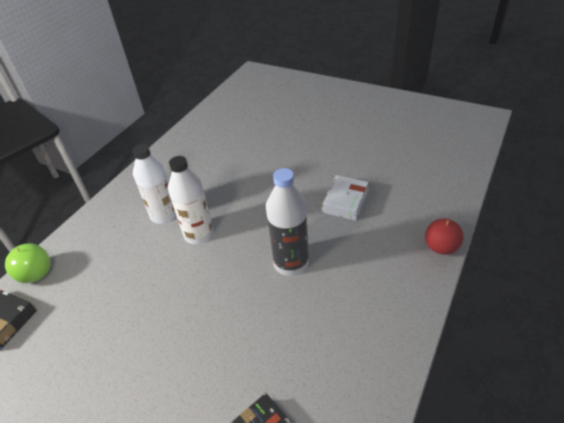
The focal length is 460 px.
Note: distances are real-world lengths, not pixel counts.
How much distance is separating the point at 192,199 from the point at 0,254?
5.522 ft

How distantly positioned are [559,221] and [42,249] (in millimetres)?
1965

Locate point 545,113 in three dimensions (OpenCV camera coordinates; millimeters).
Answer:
(1436, -536, 2520)

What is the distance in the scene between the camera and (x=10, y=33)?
1951 mm

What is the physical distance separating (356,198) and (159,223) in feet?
1.298

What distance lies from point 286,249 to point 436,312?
0.855 ft

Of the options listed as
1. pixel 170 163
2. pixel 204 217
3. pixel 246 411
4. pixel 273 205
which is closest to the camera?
pixel 246 411

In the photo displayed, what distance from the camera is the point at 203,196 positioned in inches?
32.61

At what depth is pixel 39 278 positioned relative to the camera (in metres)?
0.827

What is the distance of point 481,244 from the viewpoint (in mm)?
1904

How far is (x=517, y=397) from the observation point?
4.776 ft

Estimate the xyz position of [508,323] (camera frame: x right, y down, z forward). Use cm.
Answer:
(80.3, 39.9, 164.0)

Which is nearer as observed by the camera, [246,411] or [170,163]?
[246,411]

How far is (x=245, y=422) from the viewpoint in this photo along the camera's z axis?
24.36 inches

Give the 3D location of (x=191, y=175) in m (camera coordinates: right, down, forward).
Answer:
(-0.156, -0.062, 0.796)

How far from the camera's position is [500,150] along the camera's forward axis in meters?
2.324

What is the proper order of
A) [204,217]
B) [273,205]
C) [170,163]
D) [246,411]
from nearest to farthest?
[246,411] → [273,205] → [170,163] → [204,217]

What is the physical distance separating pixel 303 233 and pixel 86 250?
1.432ft

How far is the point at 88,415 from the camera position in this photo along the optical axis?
663 mm

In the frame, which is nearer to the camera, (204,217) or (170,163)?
(170,163)

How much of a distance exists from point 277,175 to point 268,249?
0.693 feet

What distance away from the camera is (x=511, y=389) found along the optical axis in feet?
4.845
